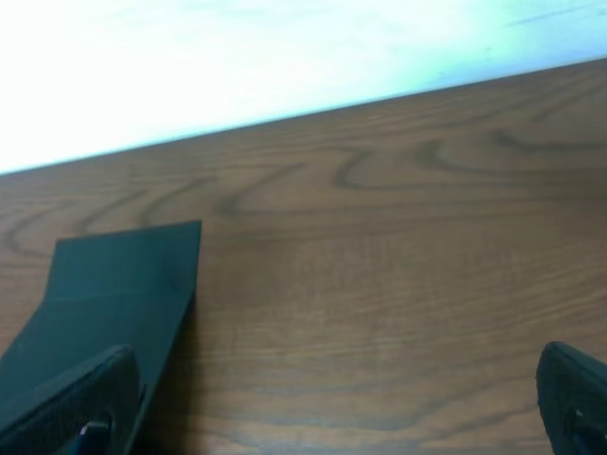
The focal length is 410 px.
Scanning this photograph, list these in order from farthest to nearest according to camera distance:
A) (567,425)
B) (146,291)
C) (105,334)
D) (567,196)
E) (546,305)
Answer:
(146,291)
(105,334)
(567,196)
(546,305)
(567,425)

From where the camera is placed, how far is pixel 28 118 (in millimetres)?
539

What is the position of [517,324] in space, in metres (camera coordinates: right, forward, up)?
(0.184, 0.338, -0.083)

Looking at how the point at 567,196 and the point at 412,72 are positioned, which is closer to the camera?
the point at 567,196

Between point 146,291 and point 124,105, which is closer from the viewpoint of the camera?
point 146,291

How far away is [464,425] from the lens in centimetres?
32.4

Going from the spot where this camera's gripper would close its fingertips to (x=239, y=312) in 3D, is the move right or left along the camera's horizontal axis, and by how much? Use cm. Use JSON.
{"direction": "left", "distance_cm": 7.0}

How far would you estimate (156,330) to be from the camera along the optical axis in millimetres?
412

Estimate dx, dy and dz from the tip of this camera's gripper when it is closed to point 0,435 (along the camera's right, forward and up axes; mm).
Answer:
(-51, -31, 4)

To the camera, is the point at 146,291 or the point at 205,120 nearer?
the point at 146,291

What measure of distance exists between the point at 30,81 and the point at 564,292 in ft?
1.950

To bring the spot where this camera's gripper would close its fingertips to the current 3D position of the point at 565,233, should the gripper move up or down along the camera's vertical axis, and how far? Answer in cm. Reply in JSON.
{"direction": "up", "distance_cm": 2.9}

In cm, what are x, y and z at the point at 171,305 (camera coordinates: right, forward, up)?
(-13.5, 43.3, -8.0)

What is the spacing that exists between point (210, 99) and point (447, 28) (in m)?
0.276

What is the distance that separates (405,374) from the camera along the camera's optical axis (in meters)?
0.352

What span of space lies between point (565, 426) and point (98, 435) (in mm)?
94

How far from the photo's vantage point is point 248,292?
1.402 feet

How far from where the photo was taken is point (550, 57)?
1.376 feet

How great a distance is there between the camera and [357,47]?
424 mm

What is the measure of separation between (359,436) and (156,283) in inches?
10.44

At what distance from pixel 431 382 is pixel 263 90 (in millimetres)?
359

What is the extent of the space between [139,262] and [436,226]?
329mm

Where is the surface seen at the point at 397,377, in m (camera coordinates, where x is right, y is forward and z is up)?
(0.083, 0.354, -0.131)

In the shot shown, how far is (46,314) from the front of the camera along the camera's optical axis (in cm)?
47.9

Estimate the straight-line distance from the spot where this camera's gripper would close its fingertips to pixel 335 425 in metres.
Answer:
0.296

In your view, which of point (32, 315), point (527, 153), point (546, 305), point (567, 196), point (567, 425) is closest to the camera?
point (567, 425)

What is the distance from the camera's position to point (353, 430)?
350 mm
